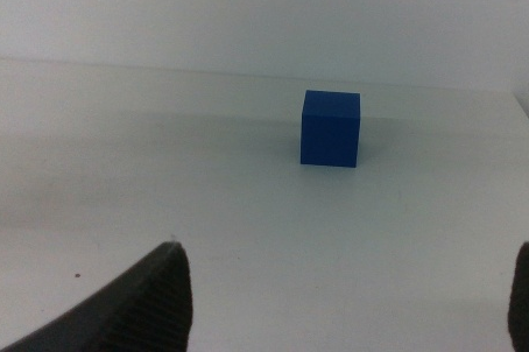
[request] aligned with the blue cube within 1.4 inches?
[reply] Nope
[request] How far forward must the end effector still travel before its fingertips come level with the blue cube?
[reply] 13.1 inches
